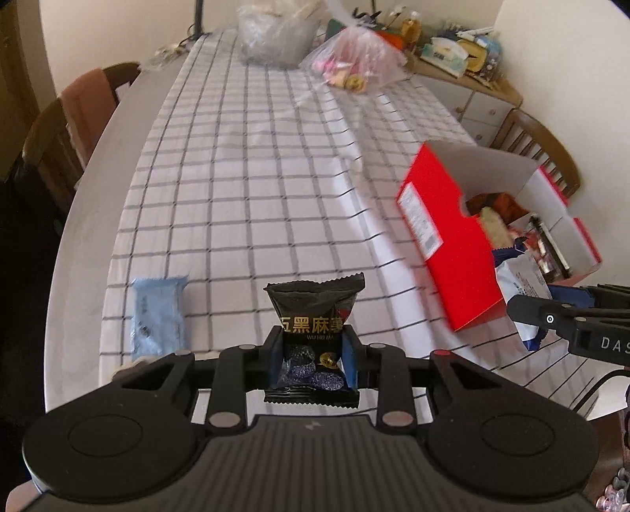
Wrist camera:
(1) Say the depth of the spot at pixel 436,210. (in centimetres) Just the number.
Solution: 32
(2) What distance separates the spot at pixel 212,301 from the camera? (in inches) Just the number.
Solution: 11
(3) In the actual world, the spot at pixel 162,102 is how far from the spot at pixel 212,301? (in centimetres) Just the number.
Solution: 45
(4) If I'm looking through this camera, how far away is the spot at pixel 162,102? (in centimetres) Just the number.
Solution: 47
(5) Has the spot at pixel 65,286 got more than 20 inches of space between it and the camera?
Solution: no
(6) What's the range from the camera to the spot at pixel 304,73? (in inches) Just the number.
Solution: 24
